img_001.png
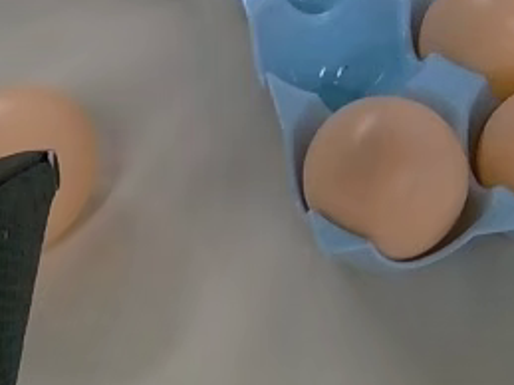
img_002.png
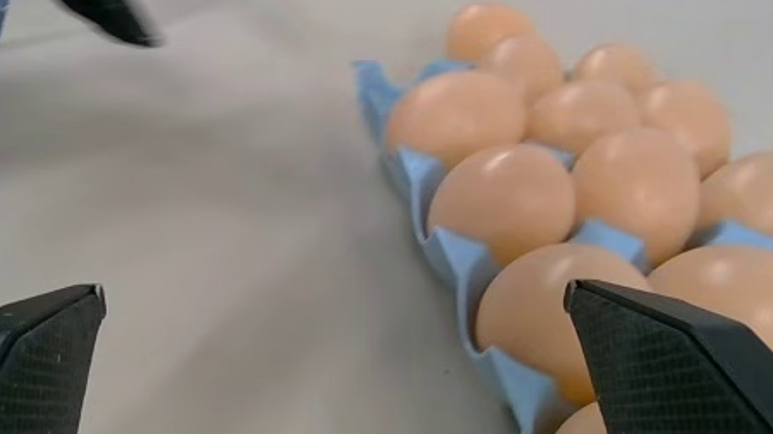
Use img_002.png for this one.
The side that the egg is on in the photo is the right.
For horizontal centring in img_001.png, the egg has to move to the left.
